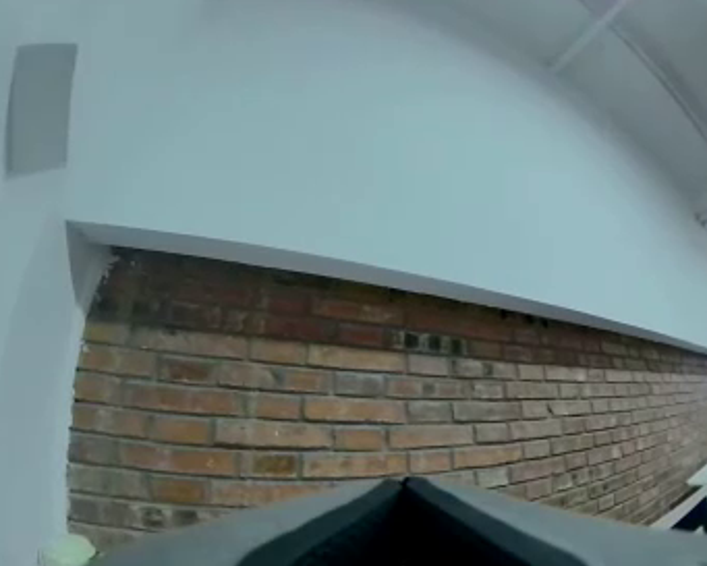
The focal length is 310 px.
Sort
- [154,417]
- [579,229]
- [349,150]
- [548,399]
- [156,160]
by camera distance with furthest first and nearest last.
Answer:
[579,229], [548,399], [349,150], [156,160], [154,417]

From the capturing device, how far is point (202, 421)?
556mm

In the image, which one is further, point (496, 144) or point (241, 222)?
point (496, 144)

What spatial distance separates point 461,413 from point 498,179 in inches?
27.64

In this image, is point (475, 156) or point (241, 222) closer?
point (241, 222)

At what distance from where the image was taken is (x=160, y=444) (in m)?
0.517

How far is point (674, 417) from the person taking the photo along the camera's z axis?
1.023m

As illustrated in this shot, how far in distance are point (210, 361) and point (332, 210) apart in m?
0.396

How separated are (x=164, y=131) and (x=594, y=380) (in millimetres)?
1468

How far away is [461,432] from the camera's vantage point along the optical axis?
690 millimetres

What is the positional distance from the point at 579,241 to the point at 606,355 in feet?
1.605

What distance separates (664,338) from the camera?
100.5cm

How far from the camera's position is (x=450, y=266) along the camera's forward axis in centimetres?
69.5

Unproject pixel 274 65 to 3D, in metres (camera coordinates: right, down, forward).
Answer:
(-0.224, -0.588, 0.782)

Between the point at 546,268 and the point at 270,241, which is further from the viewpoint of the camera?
the point at 546,268

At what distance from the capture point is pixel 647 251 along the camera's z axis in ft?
3.801

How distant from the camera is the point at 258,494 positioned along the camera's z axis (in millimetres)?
524

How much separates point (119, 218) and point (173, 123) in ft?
0.810

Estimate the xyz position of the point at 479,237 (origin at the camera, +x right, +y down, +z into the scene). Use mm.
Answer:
(318, -123, 761)

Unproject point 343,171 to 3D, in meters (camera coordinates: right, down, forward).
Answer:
(-0.026, -0.253, 0.705)

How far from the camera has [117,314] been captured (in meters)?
0.592

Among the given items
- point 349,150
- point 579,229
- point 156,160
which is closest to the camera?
point 156,160

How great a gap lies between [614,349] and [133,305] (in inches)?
63.42
